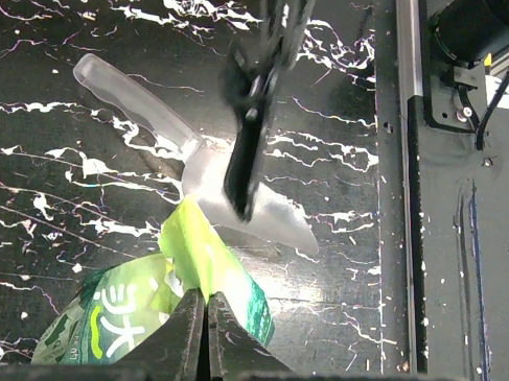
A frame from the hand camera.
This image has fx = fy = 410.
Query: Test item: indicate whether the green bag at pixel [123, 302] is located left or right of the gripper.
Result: It's left for the green bag at pixel [123, 302].
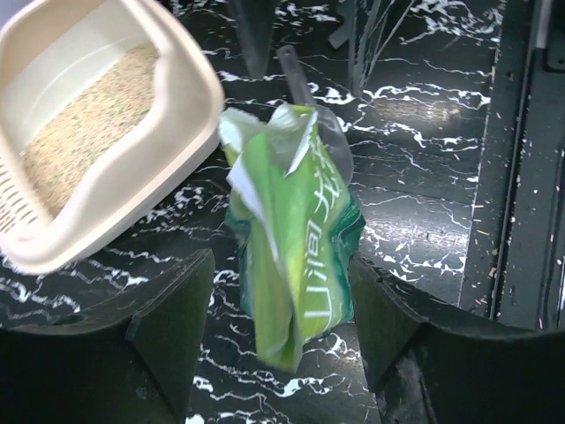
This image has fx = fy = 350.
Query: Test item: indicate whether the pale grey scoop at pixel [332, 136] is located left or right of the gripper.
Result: It's right for the pale grey scoop at pixel [332, 136].
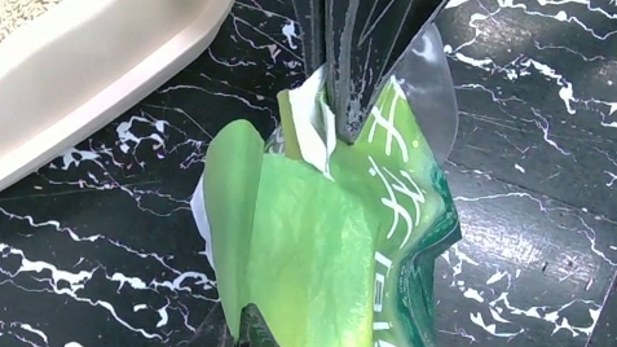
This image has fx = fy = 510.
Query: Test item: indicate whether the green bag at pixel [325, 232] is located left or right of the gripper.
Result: It's right for the green bag at pixel [325, 232].
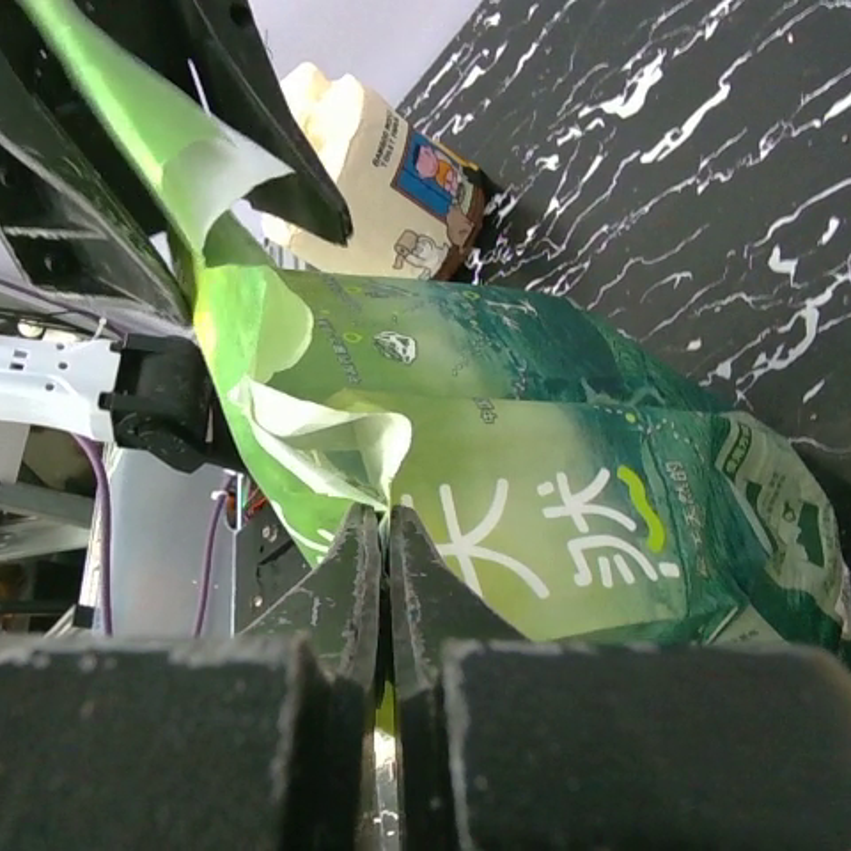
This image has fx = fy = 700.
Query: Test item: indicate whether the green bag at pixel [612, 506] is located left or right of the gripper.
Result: It's right for the green bag at pixel [612, 506].
